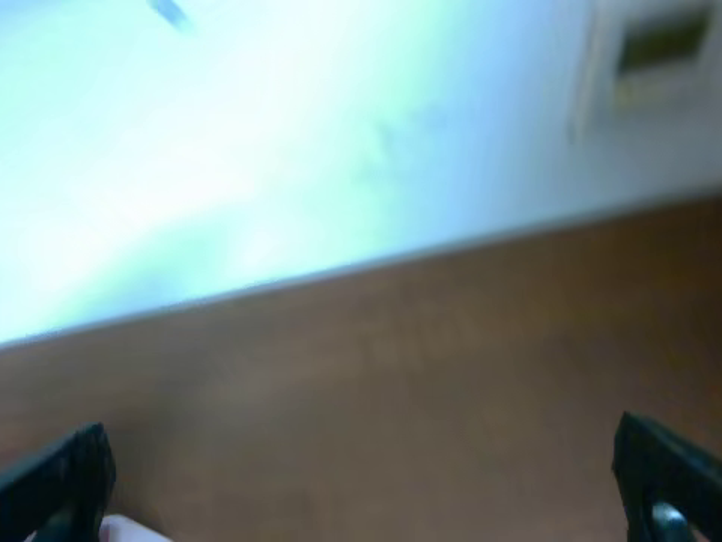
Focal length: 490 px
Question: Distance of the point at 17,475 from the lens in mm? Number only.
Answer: 68

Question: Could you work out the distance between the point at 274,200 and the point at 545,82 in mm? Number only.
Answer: 289

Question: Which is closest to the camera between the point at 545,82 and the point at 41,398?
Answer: point at 545,82

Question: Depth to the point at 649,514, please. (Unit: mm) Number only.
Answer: 85

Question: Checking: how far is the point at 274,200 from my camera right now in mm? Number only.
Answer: 515

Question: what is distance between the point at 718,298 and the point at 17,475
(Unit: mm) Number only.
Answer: 631

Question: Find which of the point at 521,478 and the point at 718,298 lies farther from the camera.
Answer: point at 718,298

